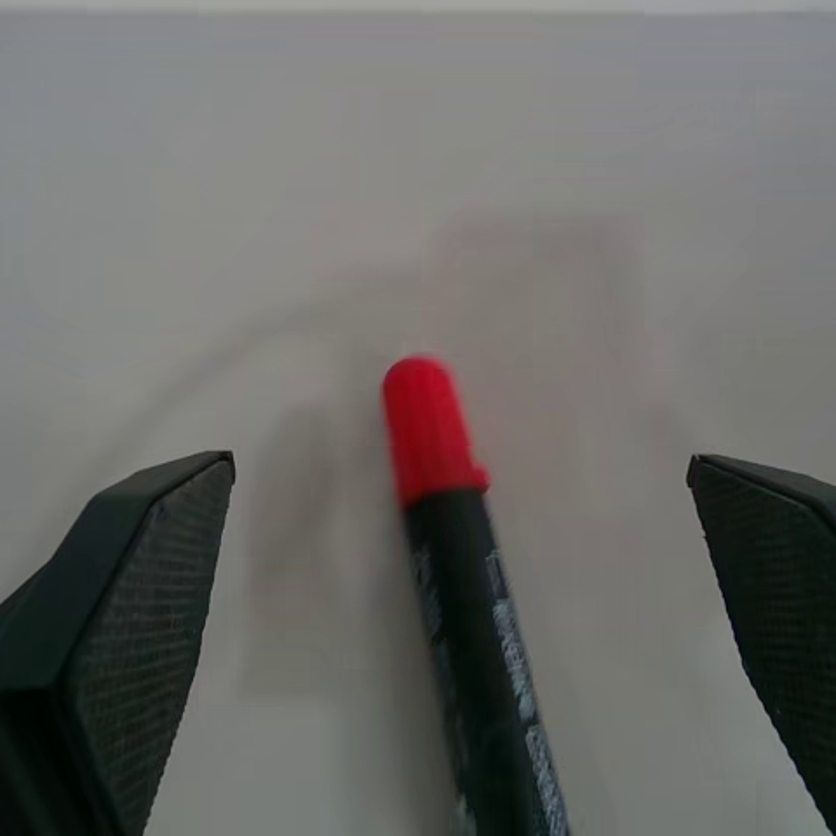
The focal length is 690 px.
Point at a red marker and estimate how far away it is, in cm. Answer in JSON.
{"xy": [504, 774], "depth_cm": 11.9}
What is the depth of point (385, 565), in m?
0.152
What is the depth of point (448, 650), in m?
0.130
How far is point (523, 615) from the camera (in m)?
0.148
